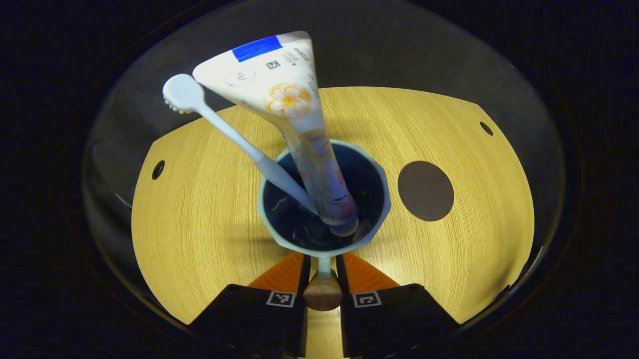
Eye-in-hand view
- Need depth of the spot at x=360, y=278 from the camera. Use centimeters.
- 8.2 cm, roughly.
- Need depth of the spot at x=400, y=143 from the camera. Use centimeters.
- 22.6 cm, roughly.
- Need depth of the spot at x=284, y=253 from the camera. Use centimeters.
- 18.1 cm, roughly.
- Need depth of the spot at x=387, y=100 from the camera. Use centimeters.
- 26.9 cm, roughly.
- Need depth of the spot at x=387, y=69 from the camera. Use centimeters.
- 19.1 cm, roughly.
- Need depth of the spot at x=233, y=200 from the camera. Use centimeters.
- 21.3 cm, roughly.
